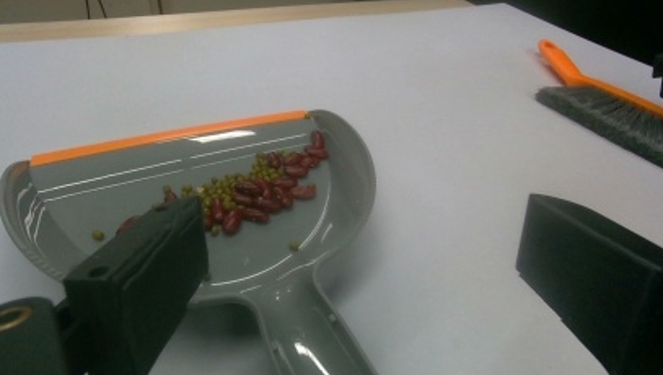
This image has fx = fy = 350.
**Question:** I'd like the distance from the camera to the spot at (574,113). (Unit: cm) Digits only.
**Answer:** 33.8

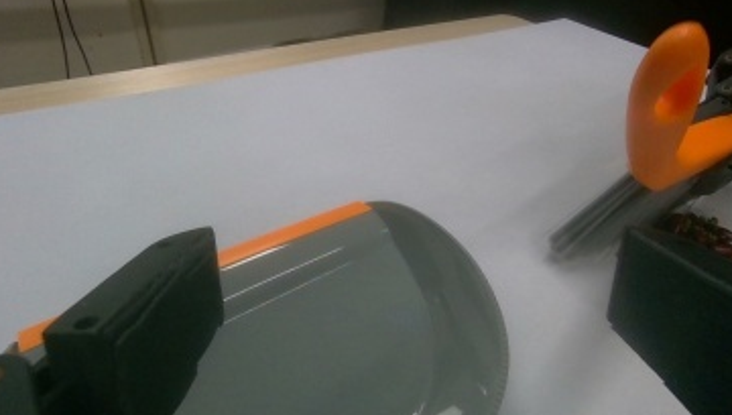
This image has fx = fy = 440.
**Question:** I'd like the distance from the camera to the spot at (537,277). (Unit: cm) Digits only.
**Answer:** 23.5

